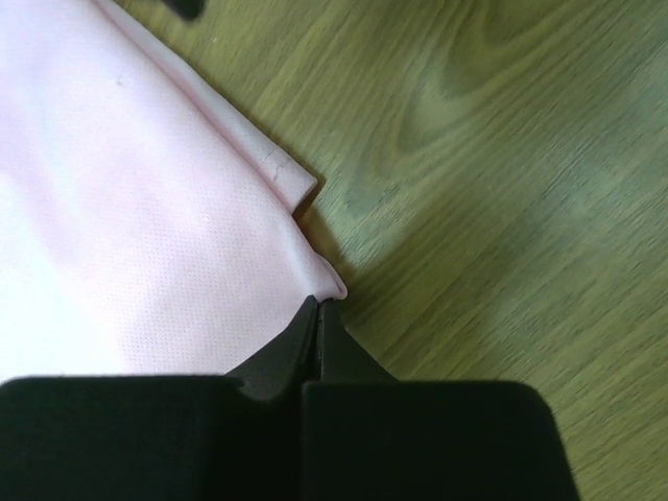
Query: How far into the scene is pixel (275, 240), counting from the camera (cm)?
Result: 14.3
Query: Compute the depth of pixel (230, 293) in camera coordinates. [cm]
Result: 14.9
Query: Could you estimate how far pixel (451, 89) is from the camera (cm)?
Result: 12.8
